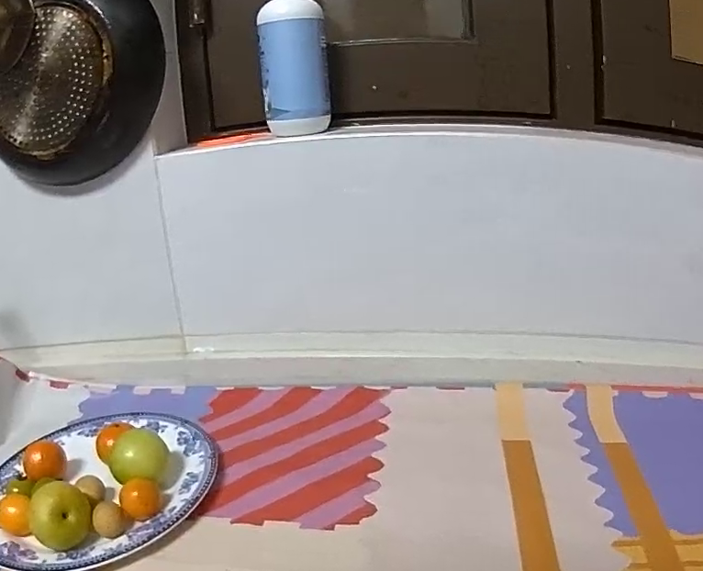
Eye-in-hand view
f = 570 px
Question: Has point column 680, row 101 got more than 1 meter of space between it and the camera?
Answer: Nope.

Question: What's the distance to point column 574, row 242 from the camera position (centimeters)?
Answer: In camera coordinates, point column 574, row 242 has a depth of 47.9 centimeters.

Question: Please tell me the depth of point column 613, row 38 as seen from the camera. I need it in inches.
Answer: In camera coordinates, point column 613, row 38 has a depth of 18.8 inches.

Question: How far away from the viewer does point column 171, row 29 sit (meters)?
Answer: Point column 171, row 29 sits 0.515 meters from the camera.

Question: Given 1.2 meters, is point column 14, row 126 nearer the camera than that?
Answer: Yep.

